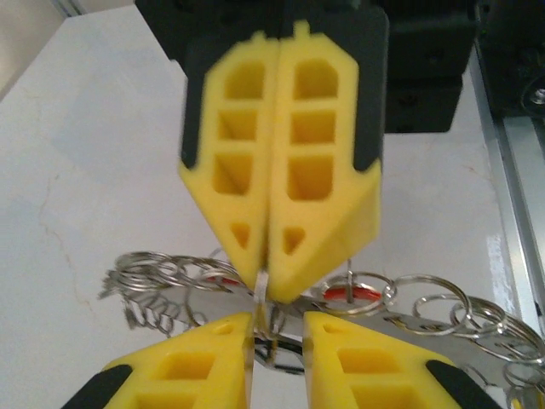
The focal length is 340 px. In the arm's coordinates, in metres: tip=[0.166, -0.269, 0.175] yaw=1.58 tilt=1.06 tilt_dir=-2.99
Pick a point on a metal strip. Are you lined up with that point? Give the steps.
Metal strip: at (504, 174)
Spot straight below the gripper: (278, 328)
Gap right in the picture ≈ 0.151 m
Gap up in the picture ≈ 0.149 m
Picture right, in the arm's axes = (cos(yaw), sin(yaw)) = (cos(1.58), sin(1.58)) = (-0.009, 1.000)
Picture up, in the arm's axes = (-sin(yaw), cos(yaw)) = (-1.000, -0.009)
Move = gap right * picture right + gap up * picture up = 0.151 * (-0.009, 1.000) + 0.149 * (-1.000, -0.009) = (-0.150, 0.150) m
Goal = tip + move = (0.166, -0.269) + (-0.150, 0.150) = (0.016, -0.119) m
Length of the move = sqrt((-0.150)^2 + 0.150^2) = 0.212 m
Lined up (within 0.02 m)? 0.212 >= 0.02, so no
